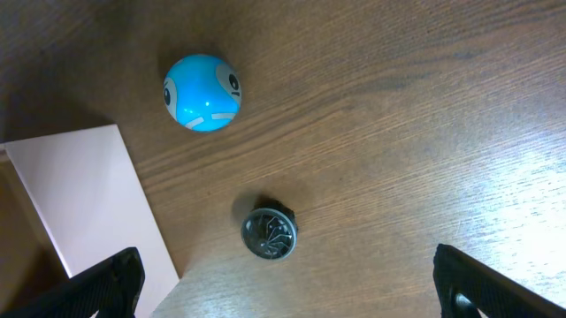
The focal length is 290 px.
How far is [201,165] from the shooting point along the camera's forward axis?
0.286 meters

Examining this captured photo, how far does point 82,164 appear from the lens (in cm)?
24.7

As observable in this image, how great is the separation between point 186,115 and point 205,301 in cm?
22.8

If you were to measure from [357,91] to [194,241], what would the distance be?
0.227 metres

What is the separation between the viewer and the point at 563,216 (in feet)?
0.740

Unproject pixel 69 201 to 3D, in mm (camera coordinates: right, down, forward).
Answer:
(-169, 35, 227)

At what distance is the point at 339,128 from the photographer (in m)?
0.247

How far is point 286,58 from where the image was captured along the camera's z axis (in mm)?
243

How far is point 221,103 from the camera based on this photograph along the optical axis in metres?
0.214

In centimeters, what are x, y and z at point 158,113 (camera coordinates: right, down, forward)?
(-12.0, -4.4, 28.3)

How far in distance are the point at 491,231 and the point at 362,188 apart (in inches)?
4.42

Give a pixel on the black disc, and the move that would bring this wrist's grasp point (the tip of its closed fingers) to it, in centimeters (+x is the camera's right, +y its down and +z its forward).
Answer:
(270, 233), offset (-0.9, 3.4, 16.5)

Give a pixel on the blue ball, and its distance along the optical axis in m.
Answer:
(202, 92), 0.207 m

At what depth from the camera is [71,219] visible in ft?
0.738

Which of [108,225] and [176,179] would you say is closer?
[108,225]

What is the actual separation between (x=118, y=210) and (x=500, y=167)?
13.14 inches

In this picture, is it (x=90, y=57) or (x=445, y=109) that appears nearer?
(x=445, y=109)

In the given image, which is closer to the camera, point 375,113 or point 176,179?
point 375,113

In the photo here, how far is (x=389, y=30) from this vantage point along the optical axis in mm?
221
